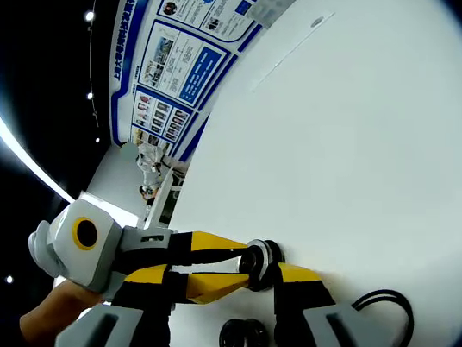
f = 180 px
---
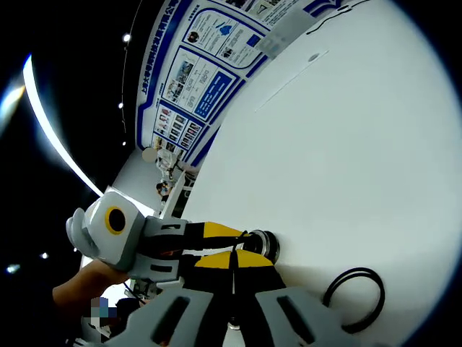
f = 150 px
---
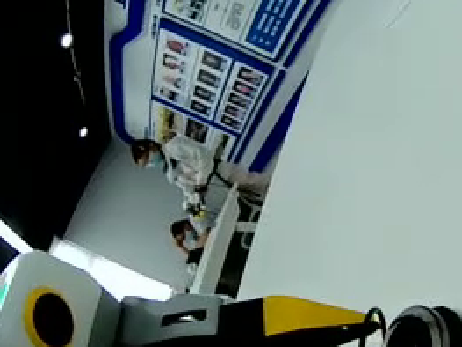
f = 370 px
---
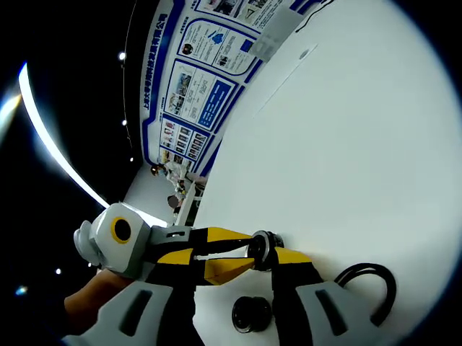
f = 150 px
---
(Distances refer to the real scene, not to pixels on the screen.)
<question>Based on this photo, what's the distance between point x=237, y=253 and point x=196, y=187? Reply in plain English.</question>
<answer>The Euclidean distance from point x=237, y=253 to point x=196, y=187 measures 202 centimeters.</answer>
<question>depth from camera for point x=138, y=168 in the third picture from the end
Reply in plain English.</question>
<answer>Relative to the camera, point x=138, y=168 in the third picture from the end sits at a depth of 377 centimeters.</answer>
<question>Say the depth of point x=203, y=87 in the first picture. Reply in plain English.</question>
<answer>In camera coordinates, point x=203, y=87 in the first picture has a depth of 237 centimeters.</answer>
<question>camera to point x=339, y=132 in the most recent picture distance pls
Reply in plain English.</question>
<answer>The distance between the lens and point x=339, y=132 in the most recent picture is 12 centimeters.</answer>
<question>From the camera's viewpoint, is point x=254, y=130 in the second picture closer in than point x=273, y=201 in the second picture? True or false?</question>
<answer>False.</answer>
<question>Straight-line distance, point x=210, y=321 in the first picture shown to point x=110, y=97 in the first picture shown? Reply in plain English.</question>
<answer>Point x=210, y=321 in the first picture shown and point x=110, y=97 in the first picture shown sit about 364 centimeters from each other.</answer>
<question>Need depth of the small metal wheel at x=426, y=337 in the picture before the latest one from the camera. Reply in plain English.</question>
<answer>Looking through the camera, the small metal wheel at x=426, y=337 in the picture before the latest one is about 12 centimeters away.</answer>
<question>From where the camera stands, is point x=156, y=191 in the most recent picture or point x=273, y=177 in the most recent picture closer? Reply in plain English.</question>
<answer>Comparing how far point x=156, y=191 in the most recent picture and point x=273, y=177 in the most recent picture are from the camera, the nearer is point x=273, y=177 in the most recent picture.</answer>
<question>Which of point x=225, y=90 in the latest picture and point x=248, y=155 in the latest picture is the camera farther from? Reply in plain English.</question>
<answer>From the camera's viewpoint, the farther of point x=225, y=90 in the latest picture and point x=248, y=155 in the latest picture is point x=225, y=90 in the latest picture.</answer>
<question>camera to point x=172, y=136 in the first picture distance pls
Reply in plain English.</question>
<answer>Seen from the camera, point x=172, y=136 in the first picture lies at a depth of 338 centimeters.</answer>
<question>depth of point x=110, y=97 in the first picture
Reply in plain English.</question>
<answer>The distance between the lens and point x=110, y=97 in the first picture is 261 centimeters.</answer>
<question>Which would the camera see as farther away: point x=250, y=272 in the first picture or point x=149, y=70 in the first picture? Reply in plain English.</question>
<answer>Comparing point x=149, y=70 in the first picture and point x=250, y=272 in the first picture, the more distant object is point x=149, y=70 in the first picture.</answer>
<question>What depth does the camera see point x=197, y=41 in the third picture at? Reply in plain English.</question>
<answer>Relative to the camera, point x=197, y=41 in the third picture sits at a depth of 292 centimeters.</answer>
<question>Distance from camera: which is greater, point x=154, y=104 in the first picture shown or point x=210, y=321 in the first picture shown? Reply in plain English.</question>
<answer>In terms of distance to the camera, between point x=154, y=104 in the first picture shown and point x=210, y=321 in the first picture shown the larger belongs to point x=154, y=104 in the first picture shown.</answer>
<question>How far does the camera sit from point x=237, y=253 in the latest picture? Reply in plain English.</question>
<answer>The estimated depth of point x=237, y=253 in the latest picture from the camera is 21 centimeters.</answer>
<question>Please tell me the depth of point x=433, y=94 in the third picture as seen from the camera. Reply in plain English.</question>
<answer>As far as I can tell, point x=433, y=94 in the third picture is 23 centimeters from the camera.</answer>
